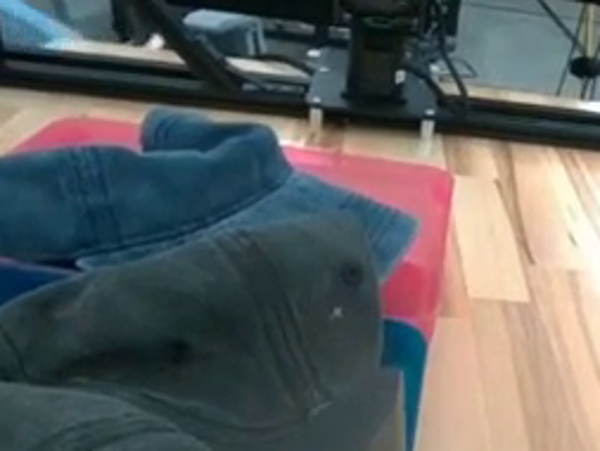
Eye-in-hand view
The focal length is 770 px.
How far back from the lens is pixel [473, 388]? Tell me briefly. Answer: The camera is separated from pixel [473, 388] by 41.5 centimeters.
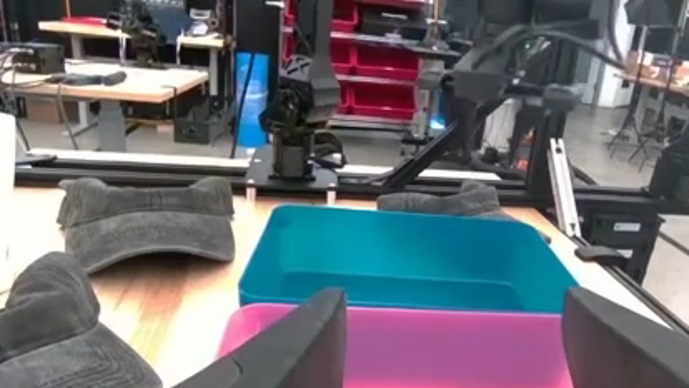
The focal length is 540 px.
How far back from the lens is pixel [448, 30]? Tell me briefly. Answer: The camera is separated from pixel [448, 30] by 445.8 centimeters.
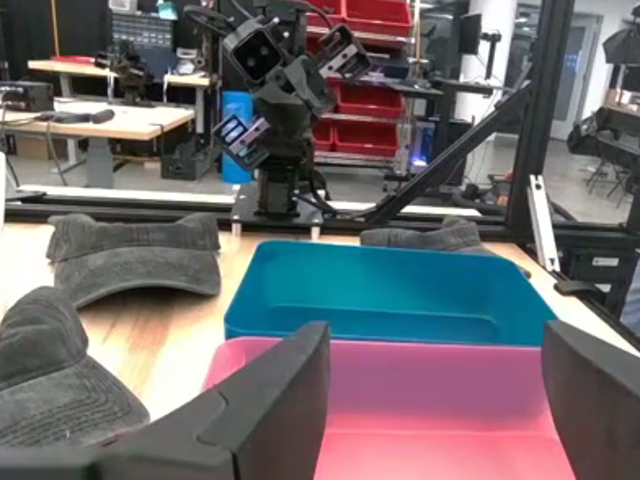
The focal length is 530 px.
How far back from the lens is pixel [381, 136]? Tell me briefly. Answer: The camera is separated from pixel [381, 136] by 425.4 centimeters.
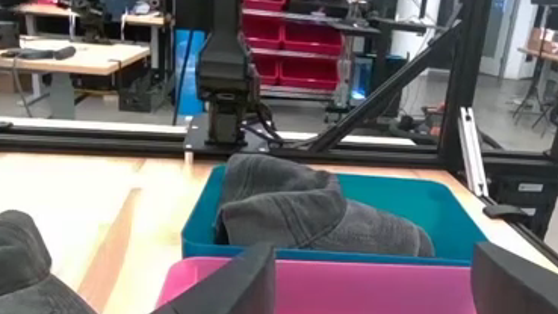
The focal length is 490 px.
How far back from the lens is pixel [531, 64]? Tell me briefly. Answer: The camera is separated from pixel [531, 64] by 436.5 centimeters.
